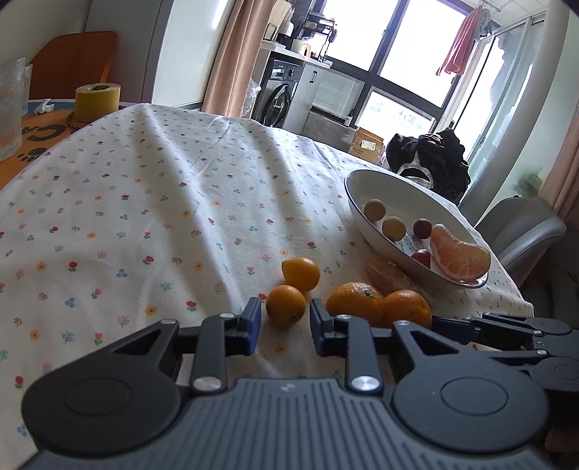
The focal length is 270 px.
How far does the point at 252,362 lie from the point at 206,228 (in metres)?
0.106

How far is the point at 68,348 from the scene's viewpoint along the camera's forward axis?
0.336 ft

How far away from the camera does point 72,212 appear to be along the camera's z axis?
168mm

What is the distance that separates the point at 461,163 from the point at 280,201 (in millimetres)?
1211

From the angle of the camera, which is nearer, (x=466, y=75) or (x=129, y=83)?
(x=129, y=83)

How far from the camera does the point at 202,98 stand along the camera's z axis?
101.3 cm

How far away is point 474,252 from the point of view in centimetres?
23.8

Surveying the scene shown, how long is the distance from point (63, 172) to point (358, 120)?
9.183 ft

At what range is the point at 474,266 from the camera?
0.232 m

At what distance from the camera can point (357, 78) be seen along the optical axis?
2314mm

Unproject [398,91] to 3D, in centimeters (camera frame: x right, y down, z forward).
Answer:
(112.5, -149.5, 222.3)

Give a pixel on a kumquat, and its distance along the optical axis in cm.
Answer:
(285,306), 15.7 cm

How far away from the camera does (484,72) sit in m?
1.369

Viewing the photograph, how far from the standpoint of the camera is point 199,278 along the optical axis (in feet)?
0.555

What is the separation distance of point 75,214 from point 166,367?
0.580 feet

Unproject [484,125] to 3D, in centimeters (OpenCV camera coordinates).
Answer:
(118.0, -69.2, 117.4)

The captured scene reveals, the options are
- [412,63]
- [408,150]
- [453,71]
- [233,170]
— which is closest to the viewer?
[233,170]

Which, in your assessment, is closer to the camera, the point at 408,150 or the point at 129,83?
the point at 129,83
